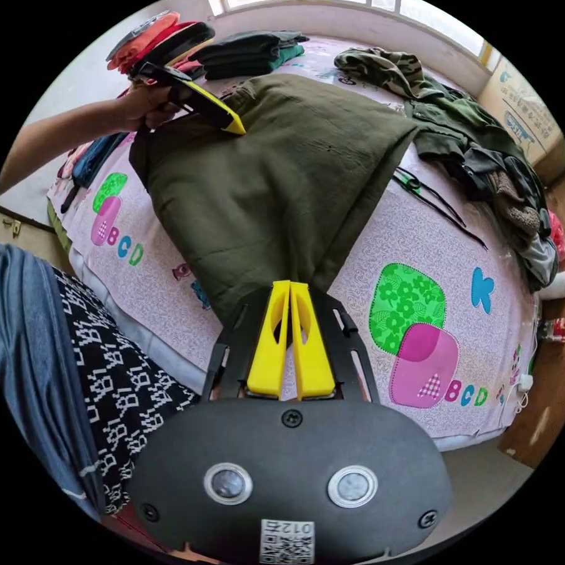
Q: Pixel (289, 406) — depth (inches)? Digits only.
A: 1.9
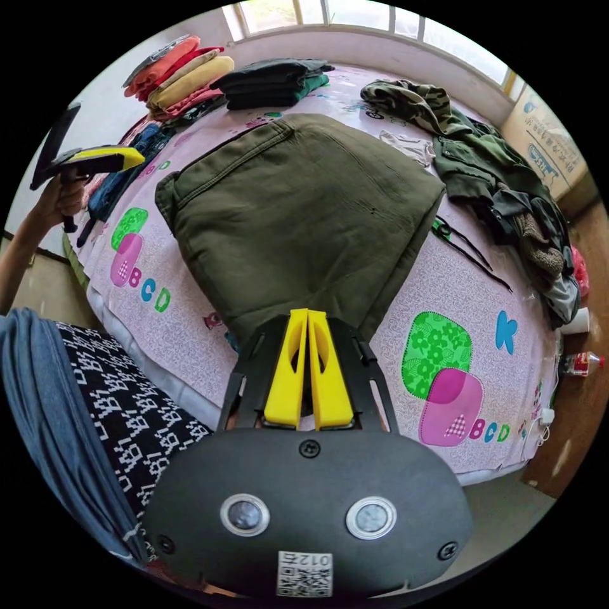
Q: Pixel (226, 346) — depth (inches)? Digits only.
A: 10.3
